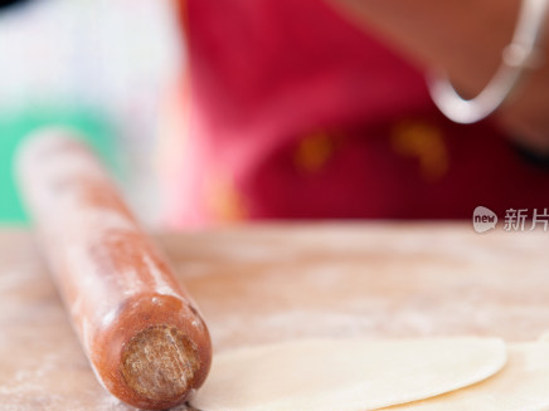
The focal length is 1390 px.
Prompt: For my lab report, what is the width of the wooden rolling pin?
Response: Measured across, the wooden rolling pin comes to 27 millimeters.

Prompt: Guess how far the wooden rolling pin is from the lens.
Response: From the lens, the wooden rolling pin is about 347 millimeters away.

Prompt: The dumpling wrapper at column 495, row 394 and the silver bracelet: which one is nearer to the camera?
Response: Comparing how far the dumpling wrapper at column 495, row 394 and the silver bracelet are from the camera, the nearer is the dumpling wrapper.

